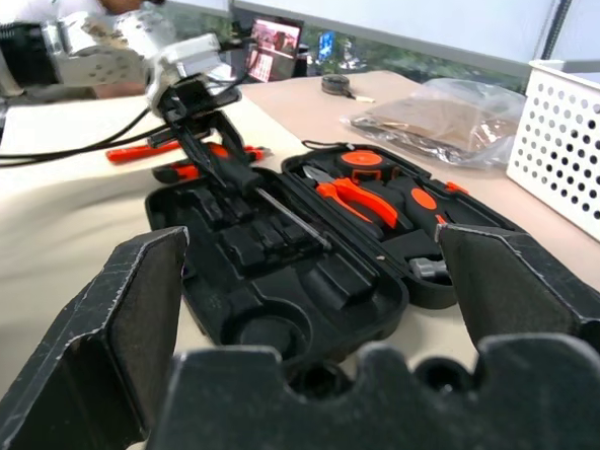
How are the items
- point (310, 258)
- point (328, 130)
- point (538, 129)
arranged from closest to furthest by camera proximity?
point (310, 258), point (538, 129), point (328, 130)

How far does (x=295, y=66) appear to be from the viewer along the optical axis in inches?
44.92

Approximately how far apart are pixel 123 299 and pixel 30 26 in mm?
393

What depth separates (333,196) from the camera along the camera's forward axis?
0.40 metres

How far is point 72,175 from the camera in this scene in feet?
1.50

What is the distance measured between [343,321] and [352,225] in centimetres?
10.2

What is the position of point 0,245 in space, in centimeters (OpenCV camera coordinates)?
(-27.0, 1.9, 34.6)

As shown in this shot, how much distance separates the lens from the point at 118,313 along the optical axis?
2.36 inches

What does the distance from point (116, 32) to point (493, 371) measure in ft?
1.37

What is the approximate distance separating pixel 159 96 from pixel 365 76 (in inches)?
25.65

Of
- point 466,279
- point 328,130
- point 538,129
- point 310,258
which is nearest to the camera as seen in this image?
point 466,279

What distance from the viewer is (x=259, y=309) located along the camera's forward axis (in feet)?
0.92

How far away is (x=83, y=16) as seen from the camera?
1.159 ft

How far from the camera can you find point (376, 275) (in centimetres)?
30.9

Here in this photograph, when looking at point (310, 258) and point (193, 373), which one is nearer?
point (193, 373)

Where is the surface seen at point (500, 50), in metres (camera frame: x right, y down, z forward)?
(0.388, -0.339, 0.780)

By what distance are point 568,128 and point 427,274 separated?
229 millimetres

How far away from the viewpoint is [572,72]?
45.9 centimetres

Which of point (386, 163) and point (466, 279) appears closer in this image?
point (466, 279)

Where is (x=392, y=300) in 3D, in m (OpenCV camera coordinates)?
(0.067, 0.055, 0.291)

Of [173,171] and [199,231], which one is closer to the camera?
[199,231]

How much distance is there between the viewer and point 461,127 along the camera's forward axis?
53.8cm

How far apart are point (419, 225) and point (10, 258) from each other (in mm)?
362
